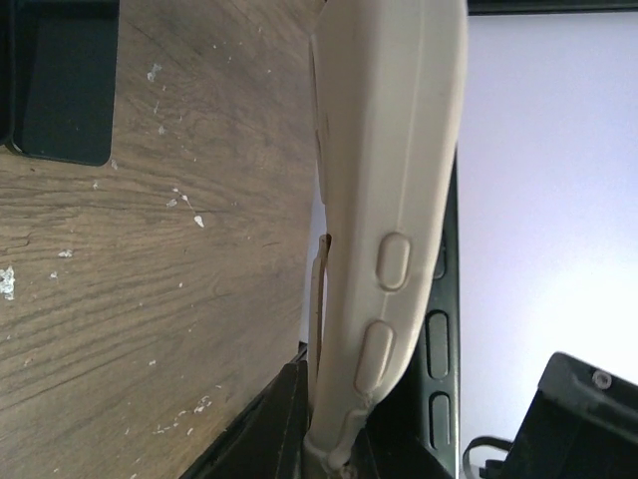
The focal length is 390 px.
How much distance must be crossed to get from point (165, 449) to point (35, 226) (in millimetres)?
279

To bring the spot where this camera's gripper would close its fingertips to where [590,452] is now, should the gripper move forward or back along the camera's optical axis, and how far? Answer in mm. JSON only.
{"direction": "forward", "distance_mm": 73}

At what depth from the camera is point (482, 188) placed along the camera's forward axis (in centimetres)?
78.0

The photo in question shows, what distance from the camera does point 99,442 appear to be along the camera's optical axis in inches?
12.29

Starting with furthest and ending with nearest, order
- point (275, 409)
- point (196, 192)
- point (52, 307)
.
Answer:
point (196, 192) > point (52, 307) > point (275, 409)

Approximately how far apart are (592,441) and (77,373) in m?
0.319

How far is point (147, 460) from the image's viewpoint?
376 mm

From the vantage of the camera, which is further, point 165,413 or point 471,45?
point 471,45

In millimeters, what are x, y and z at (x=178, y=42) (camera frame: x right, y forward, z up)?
(-130, 350, 181)

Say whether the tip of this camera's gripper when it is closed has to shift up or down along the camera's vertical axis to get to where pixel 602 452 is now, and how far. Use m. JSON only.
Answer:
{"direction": "down", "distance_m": 0.056}

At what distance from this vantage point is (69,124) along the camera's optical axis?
246 mm

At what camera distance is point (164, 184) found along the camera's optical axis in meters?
0.356

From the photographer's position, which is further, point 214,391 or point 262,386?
point 262,386

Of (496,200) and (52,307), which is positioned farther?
(496,200)

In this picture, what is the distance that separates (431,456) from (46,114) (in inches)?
10.81

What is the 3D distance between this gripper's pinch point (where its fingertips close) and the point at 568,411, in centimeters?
13.7

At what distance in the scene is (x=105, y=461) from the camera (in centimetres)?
32.1

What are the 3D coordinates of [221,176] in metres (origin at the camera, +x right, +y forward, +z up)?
(-0.117, 0.450, 0.077)

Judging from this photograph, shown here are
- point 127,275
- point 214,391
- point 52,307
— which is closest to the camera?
point 52,307

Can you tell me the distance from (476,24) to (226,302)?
713mm

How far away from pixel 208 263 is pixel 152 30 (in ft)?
0.776

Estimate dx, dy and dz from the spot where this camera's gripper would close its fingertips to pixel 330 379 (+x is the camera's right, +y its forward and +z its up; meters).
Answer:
(0.000, -0.041, 0.016)

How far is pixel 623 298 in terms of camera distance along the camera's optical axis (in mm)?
725

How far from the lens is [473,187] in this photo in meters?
0.785

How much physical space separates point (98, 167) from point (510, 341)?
782 millimetres

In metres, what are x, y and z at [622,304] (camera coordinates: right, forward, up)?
(0.564, 0.726, -0.116)

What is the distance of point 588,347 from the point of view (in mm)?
746
